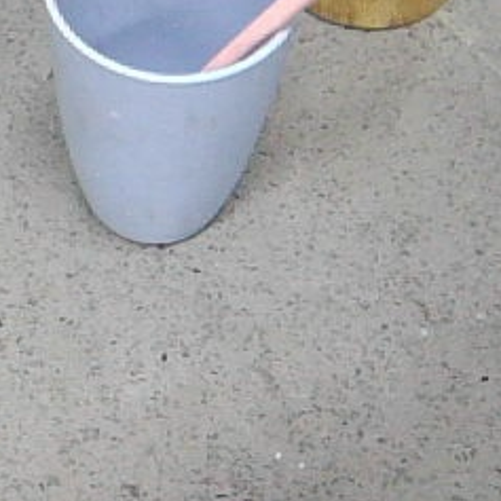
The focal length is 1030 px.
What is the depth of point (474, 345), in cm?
38.0
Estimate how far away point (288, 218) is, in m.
0.402
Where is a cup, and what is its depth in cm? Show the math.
Position in the image: (161, 134)
Edges: (58, 94), (275, 94)
Size in pixels = 275 − 58 = 217 px
Real size ≈ 6.8 cm
Distance from the camera = focal length × real size ÷ size in pixels = 1030 × 6.8 ÷ 217 = 32.3 cm
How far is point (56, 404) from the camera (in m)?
0.368
